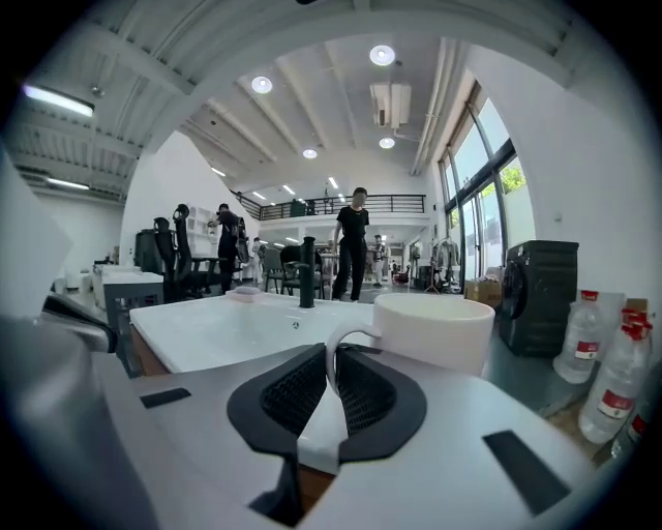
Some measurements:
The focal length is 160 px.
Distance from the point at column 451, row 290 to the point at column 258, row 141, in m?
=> Approximately 8.331 m.
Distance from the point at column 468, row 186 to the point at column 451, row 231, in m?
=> Approximately 1.502 m.
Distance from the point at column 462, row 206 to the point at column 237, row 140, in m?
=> Approximately 8.107 m.
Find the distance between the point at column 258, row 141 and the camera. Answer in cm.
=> I'd say 491.0 cm.
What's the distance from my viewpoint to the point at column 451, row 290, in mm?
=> 3328 mm.
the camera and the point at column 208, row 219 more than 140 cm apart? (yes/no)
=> yes
